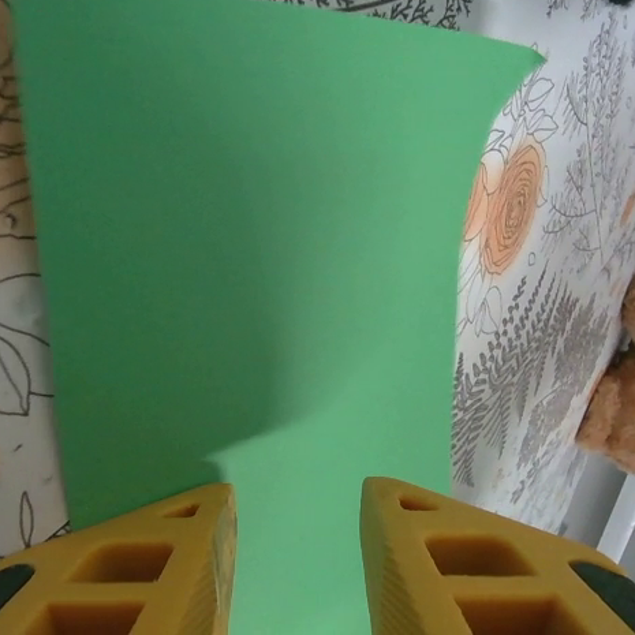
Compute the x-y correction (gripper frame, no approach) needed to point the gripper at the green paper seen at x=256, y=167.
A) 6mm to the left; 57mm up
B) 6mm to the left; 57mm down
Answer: A
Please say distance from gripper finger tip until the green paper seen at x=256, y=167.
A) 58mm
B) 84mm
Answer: A
